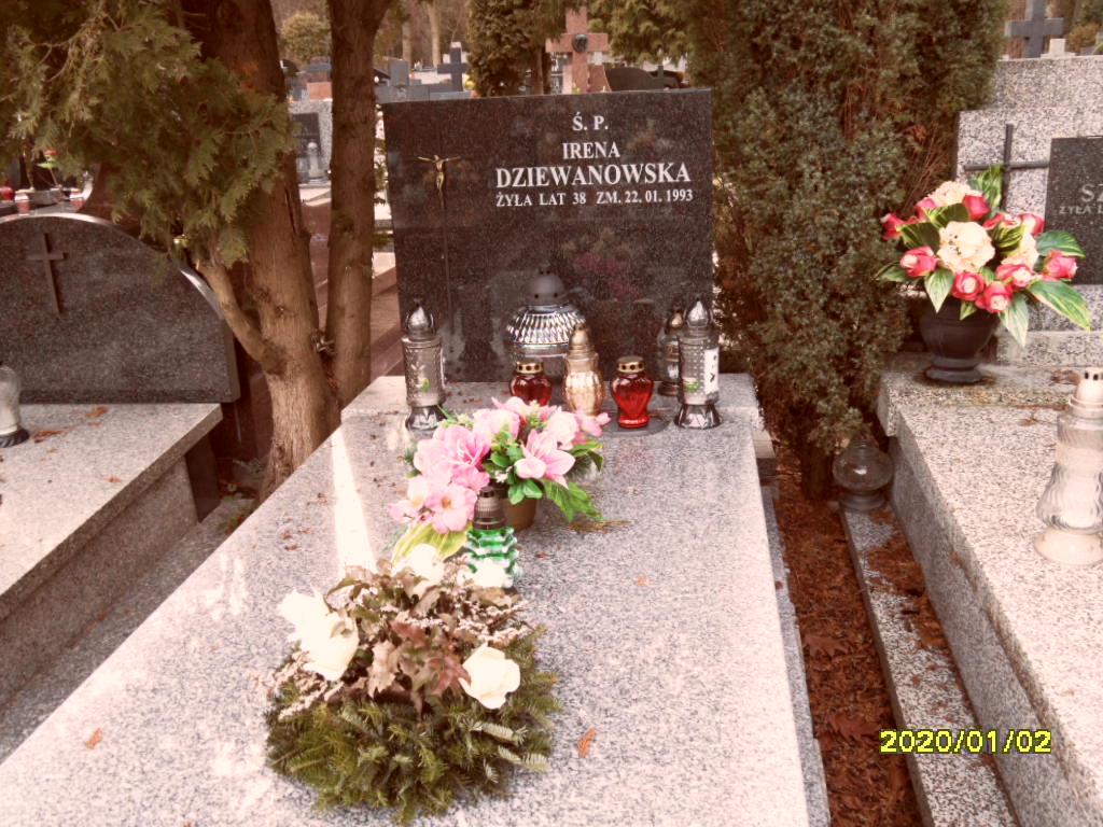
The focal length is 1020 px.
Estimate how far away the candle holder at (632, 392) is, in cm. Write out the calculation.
Edges: (632, 355), (632, 429)
Actual span: about 16.4 cm
Span in pixels = 429 - 355 = 74 px
Distance from the camera = focal length * actual span / span in pixels = 1020 * 16.4 / 74 = 226.1 cm
